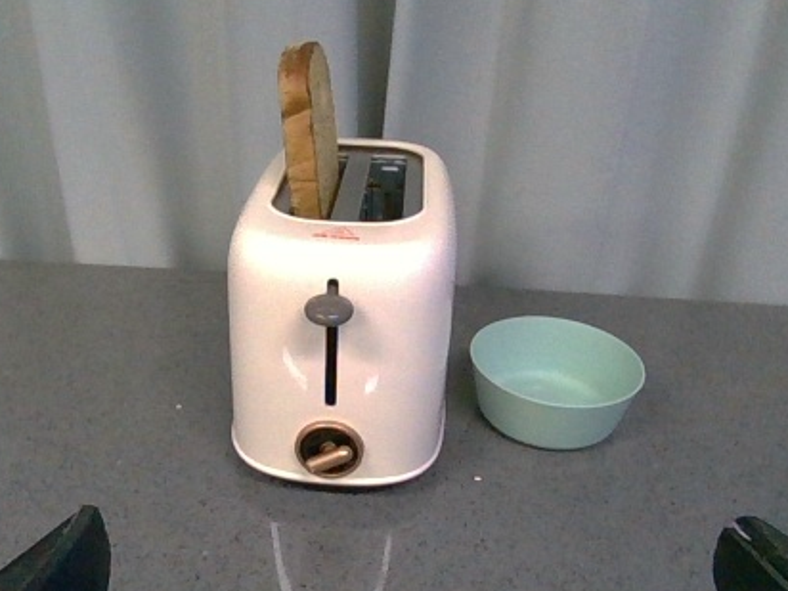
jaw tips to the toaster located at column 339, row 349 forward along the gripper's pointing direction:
28.0 cm
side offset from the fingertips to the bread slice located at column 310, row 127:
left by 2.3 cm
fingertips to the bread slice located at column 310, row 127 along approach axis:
36.6 cm
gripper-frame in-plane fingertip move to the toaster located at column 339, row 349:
left by 0.7 cm, then down by 11.9 cm
